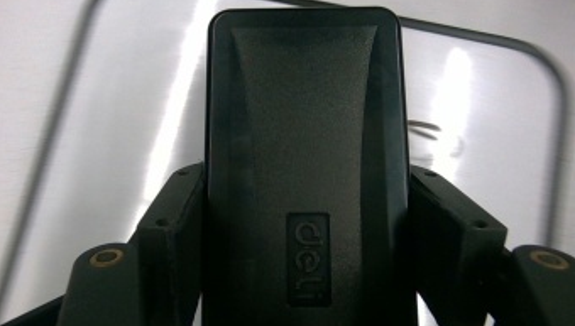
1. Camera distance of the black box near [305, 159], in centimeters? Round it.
8 cm
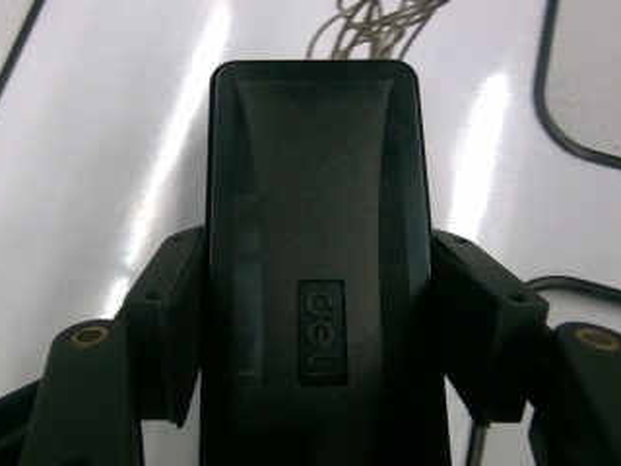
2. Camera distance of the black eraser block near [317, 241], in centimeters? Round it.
8 cm
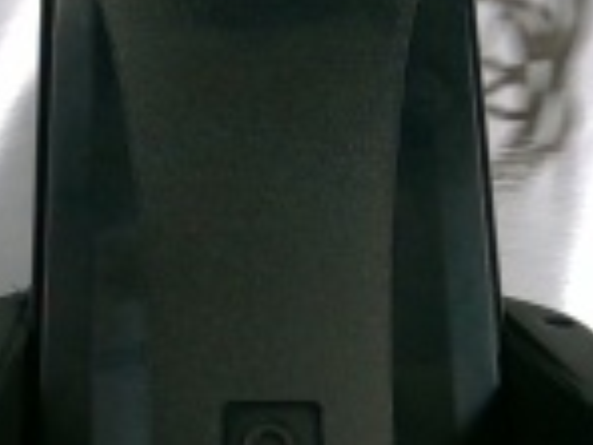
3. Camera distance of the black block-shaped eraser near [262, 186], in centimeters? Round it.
8 cm
